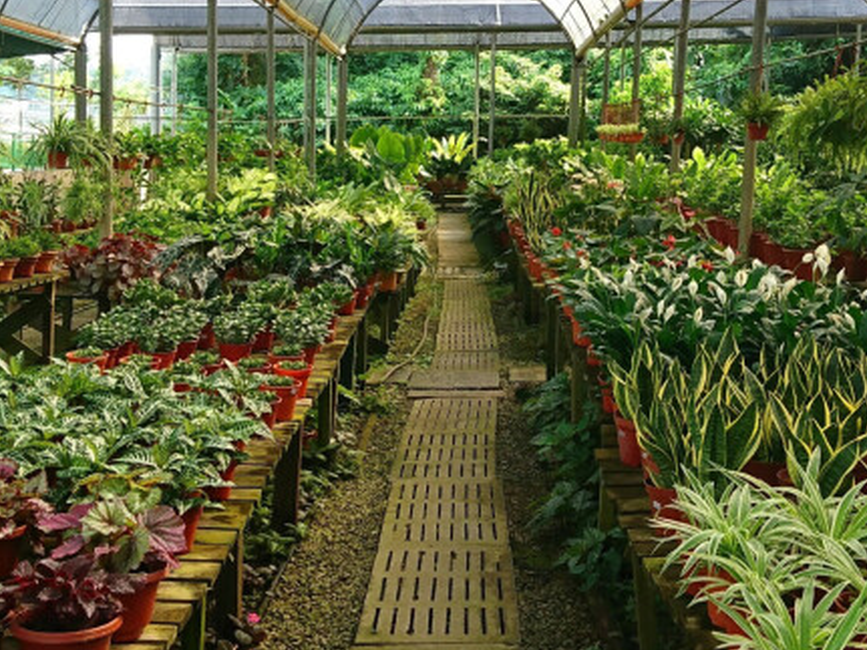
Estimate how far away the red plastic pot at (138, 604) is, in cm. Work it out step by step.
Edge pixels: (167, 566), (115, 642)
Actual span ≈ 19.9 cm
Span in pixels = sqrt((167 - 115)^2 + (642 - 566)^2) = 92 px
Focal length ≈ 1060 px
Distance = focal length * actual span / span in pixels = 1060 * 19.9 / 92 = 229.3 cm
